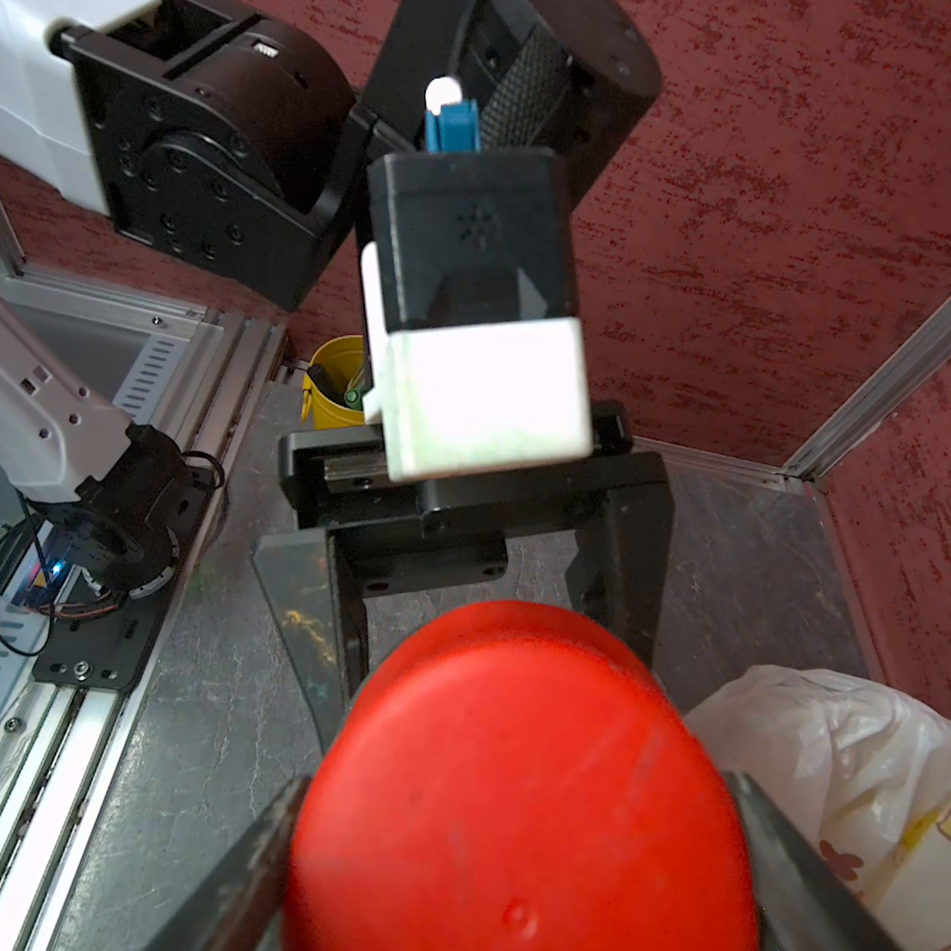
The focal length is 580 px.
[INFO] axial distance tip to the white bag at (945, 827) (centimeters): 11.0
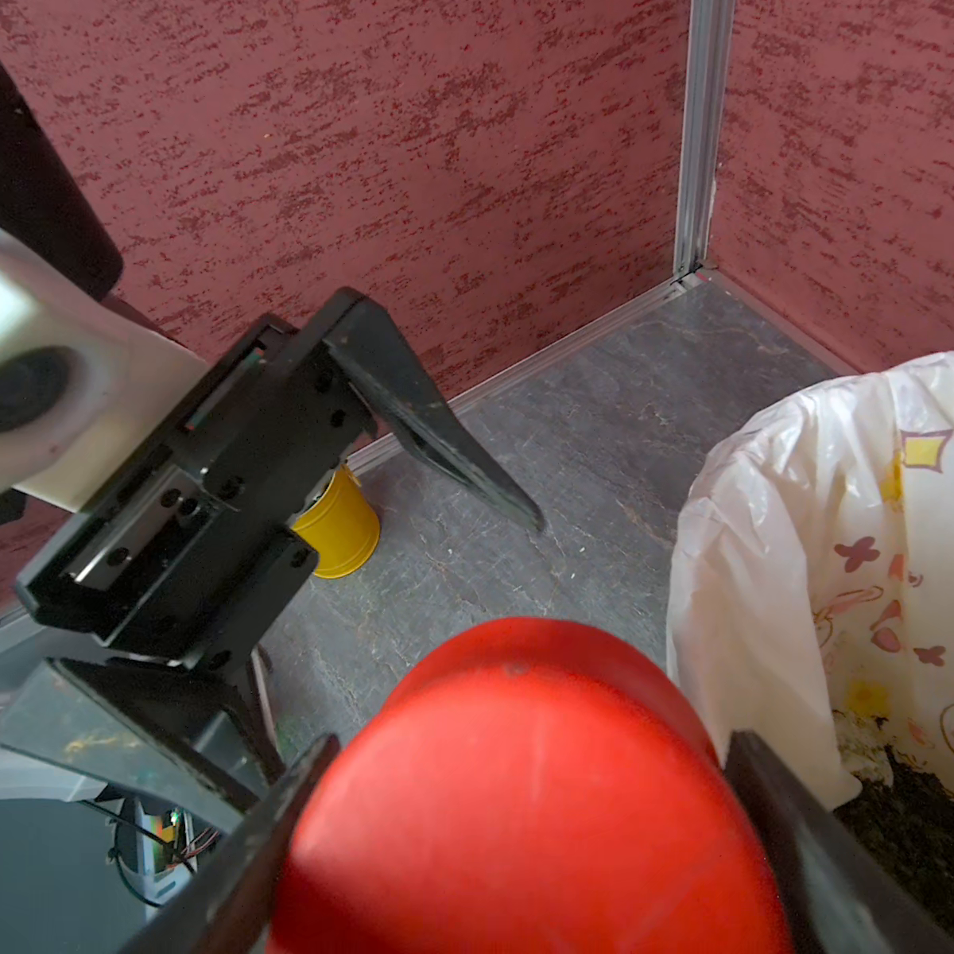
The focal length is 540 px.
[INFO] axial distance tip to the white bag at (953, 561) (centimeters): 15.8
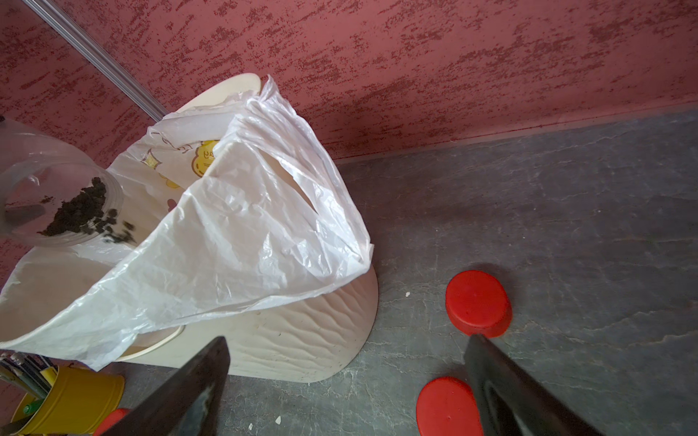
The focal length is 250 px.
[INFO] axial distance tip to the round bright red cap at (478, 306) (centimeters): 14.2
